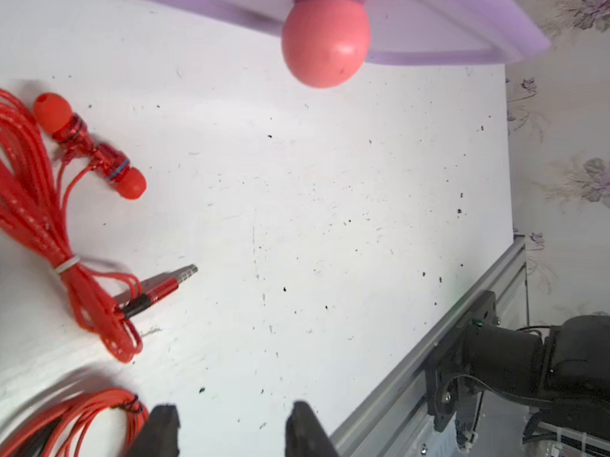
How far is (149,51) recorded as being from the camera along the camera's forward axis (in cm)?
15.0

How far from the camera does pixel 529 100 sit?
678 millimetres

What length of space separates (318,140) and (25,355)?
0.190 metres

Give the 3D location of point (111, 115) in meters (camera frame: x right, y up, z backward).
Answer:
(-0.076, 0.042, -0.138)

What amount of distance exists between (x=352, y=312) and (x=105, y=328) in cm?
19.5

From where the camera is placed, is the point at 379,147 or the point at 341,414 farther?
the point at 379,147

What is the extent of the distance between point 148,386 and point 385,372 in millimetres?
224

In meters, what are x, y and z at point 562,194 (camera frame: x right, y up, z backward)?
(0.389, 0.054, -0.686)

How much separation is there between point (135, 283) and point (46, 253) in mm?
42

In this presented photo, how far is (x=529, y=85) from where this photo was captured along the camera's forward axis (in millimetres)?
674

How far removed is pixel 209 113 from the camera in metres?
0.177

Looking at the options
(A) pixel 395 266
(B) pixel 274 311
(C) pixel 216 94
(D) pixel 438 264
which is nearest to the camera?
(C) pixel 216 94

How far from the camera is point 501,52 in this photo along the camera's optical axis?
0.148m

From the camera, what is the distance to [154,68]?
152 mm

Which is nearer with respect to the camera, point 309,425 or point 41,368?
point 309,425

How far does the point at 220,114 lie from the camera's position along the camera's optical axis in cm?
18.3

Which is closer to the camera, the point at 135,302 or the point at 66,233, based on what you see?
the point at 66,233

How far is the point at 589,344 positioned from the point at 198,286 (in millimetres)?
366

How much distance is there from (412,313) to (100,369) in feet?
0.959

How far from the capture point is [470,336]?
457 millimetres

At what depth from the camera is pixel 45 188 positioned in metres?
0.114

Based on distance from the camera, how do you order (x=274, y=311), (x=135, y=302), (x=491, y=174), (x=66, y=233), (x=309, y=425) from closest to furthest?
(x=309, y=425) → (x=66, y=233) → (x=135, y=302) → (x=274, y=311) → (x=491, y=174)

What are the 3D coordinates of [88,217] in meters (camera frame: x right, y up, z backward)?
(-0.082, 0.004, -0.133)
